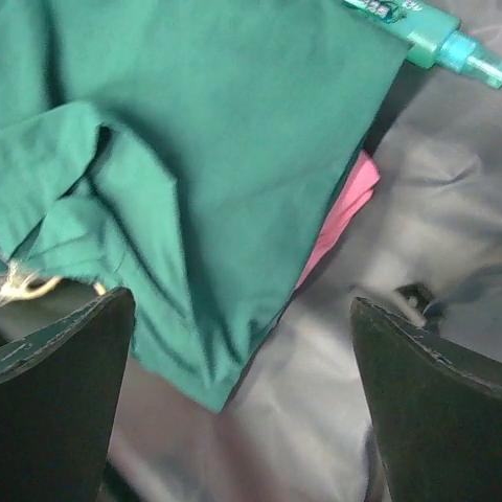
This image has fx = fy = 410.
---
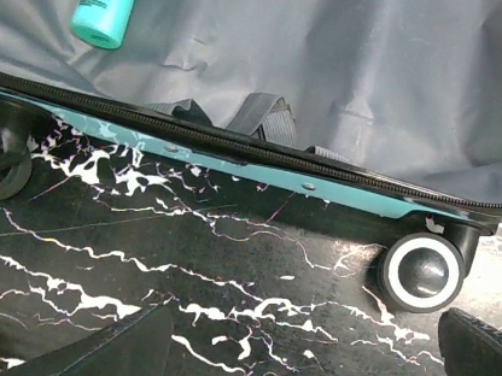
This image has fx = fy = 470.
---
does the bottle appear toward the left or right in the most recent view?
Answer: left
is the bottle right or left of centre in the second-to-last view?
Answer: right
